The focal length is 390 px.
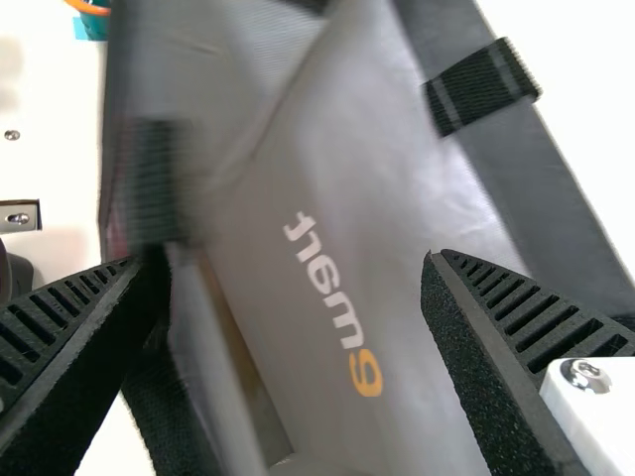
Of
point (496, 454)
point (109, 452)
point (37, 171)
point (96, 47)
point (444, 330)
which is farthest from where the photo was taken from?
point (96, 47)

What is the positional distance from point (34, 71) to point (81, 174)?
15.1 centimetres

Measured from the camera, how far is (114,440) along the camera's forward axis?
0.384 metres

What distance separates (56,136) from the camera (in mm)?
465

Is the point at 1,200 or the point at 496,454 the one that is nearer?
the point at 496,454

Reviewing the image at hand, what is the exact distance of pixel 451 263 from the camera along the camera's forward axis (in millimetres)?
105

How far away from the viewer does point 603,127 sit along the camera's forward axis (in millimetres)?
422

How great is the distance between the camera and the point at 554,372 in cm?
6.2

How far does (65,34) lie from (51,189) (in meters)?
0.227

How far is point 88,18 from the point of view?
0.503 m

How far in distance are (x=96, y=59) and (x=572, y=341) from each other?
0.619m

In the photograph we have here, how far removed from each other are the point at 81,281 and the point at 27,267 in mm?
397

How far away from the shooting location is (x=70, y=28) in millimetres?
516

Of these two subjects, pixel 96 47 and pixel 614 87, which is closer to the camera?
pixel 614 87

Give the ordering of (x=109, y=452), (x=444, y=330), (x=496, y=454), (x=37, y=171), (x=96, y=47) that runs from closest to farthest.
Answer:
(x=496, y=454) < (x=444, y=330) < (x=109, y=452) < (x=37, y=171) < (x=96, y=47)

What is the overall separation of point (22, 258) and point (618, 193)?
2.107 ft

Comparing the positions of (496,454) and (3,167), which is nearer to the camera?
(496,454)

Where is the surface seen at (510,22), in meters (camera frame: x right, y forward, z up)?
(0.244, 0.490, 0.273)

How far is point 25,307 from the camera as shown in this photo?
81 mm

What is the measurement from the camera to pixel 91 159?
47.1 centimetres

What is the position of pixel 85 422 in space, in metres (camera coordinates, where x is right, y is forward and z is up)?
(-0.046, 0.076, -0.037)

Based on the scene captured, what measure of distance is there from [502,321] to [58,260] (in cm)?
46.8

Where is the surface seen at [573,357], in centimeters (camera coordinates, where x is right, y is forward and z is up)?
(4.6, 7.0, -2.2)
